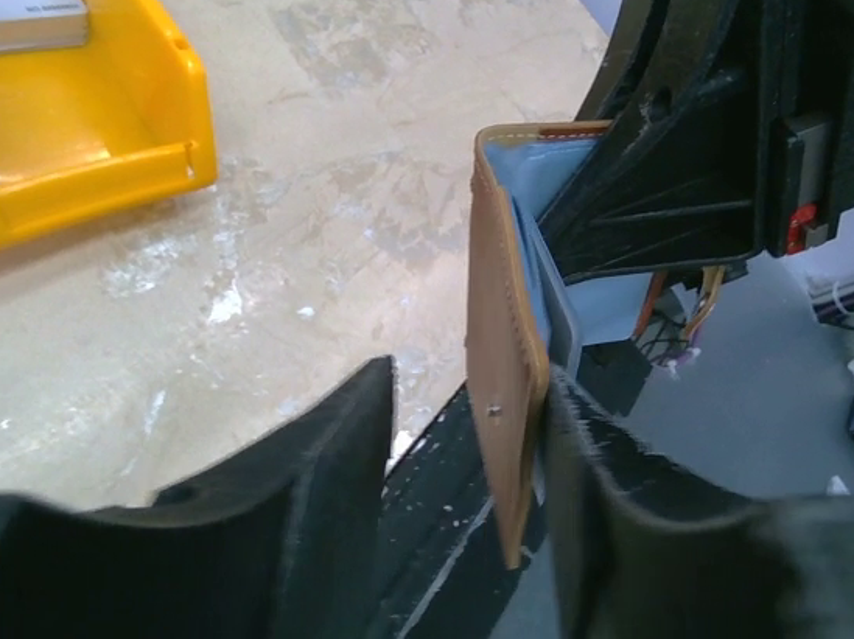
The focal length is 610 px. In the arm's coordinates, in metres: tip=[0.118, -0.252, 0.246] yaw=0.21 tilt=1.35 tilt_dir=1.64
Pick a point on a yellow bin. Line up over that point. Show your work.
Yellow bin: at (101, 129)
Where the gripper would land: (463, 370)
Gap right in the image: about -0.112 m
Gap up in the image: about 0.181 m
Image right, in the arm's axes = (cos(yaw), sin(yaw)) = (cos(0.21), sin(0.21)) = (0.978, 0.208)
Image up, in the arm's axes = (-sin(yaw), cos(yaw)) = (-0.208, 0.978)
Move = gap right * image right + gap up * image up = -0.112 * (0.978, 0.208) + 0.181 * (-0.208, 0.978) = (-0.147, 0.154) m
New position = tip + move = (0.118, -0.252) + (-0.147, 0.154) = (-0.029, -0.098) m
Distance to move = sqrt((-0.147)^2 + 0.154^2) = 0.213 m
Already lined up (within 0.02 m)? 0.213 >= 0.02, so no
